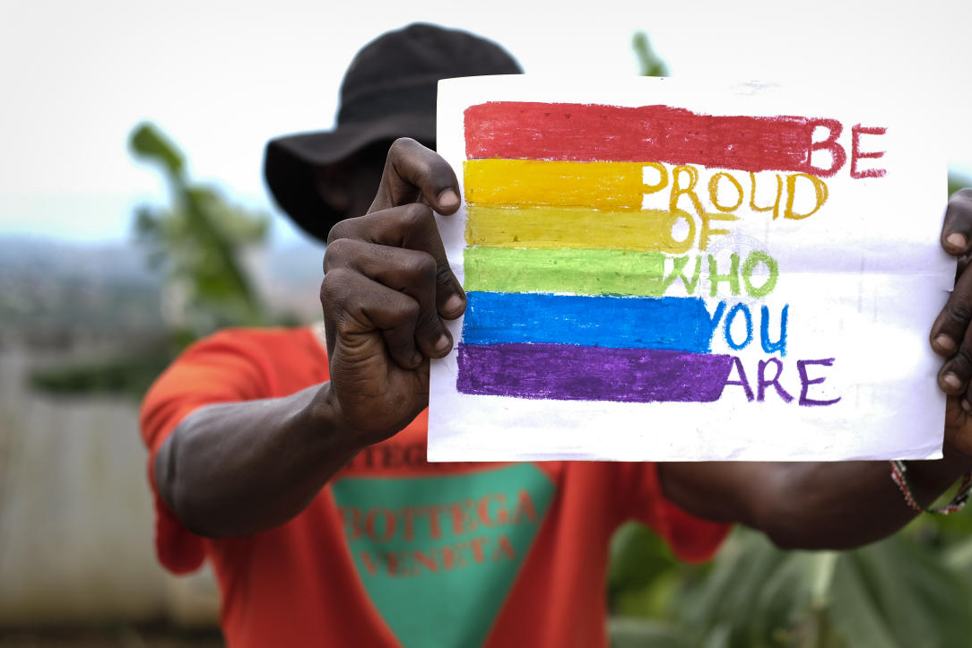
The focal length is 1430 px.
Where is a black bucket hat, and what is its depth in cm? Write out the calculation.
Pixel: (377, 111)
Opposite edges: (275, 197), (469, 33)
Size in the image = sqrt((469 - 275)**2 + (197 - 33)**2) = 254 px
Actual size ~ 19.9 cm
Depth = focal length * actual size / size in the image = 1430 * 19.9 / 254 = 112.0 cm
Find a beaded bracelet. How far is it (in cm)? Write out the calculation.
Pixel: (912, 495)
Opposite edges: (893, 481), (968, 496)
Size in the image = sqrt((968 - 893)**2 + (496 - 481)**2) = 76 px
Actual size ~ 5.1 cm
Depth = focal length * actual size / size in the image = 1430 * 5.1 / 76 = 96.0 cm
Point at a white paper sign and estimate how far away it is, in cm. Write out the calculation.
Pixel: (687, 272)
Opposite edges: (451, 263), (950, 285)
Size in the image = sqrt((950 - 451)**2 + (285 - 263)**2) = 499 px
Actual size ~ 30.1 cm
Depth = focal length * actual size / size in the image = 1430 * 30.1 / 499 = 86.3 cm
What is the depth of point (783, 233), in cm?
86.5
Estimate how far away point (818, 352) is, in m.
0.871
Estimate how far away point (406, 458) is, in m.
1.054
